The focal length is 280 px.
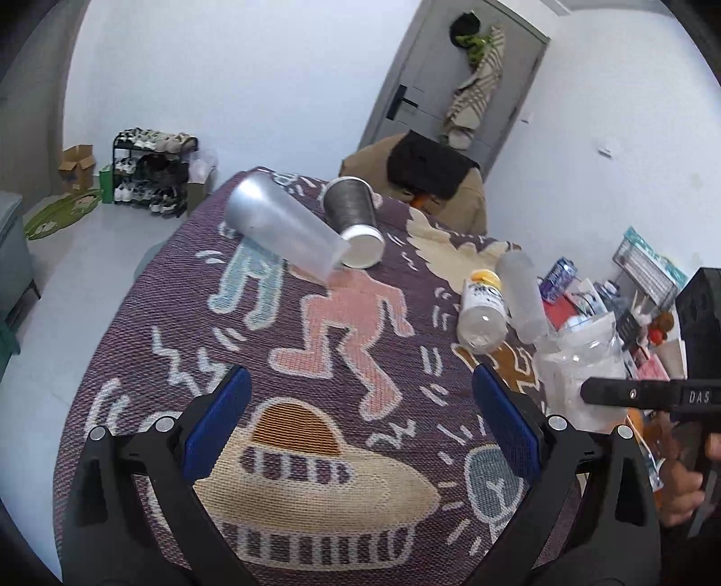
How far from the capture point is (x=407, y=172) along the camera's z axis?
0.964m

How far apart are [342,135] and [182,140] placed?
989 millimetres

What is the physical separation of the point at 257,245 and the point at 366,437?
0.265m

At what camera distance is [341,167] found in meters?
1.046

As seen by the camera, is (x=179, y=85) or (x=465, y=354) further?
(x=179, y=85)

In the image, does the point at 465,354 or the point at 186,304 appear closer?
the point at 186,304

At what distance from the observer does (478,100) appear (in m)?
1.226

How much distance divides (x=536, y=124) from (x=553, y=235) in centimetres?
76.5

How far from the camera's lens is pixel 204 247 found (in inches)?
11.29

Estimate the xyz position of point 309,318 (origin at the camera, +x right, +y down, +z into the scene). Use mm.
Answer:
(-53, 30, 283)

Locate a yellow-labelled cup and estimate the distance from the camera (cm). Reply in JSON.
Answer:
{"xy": [481, 309], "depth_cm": 31.1}

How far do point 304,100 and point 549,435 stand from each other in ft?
5.789

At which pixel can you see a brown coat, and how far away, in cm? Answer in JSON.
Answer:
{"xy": [467, 205], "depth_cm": 88.1}

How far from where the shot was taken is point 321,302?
0.308 metres

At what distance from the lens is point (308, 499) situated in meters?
0.148

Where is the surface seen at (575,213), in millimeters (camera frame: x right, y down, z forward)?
(987, -347, 955)

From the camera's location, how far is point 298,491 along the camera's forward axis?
15.0 cm

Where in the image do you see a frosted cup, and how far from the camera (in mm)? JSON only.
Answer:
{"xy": [281, 227], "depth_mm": 307}

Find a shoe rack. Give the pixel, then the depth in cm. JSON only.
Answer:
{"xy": [153, 171], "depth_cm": 129.6}

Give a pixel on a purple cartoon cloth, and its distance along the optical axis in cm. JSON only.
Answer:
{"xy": [315, 405], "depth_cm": 21.2}

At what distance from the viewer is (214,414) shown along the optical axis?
7.8 centimetres

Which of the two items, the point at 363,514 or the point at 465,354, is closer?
the point at 363,514
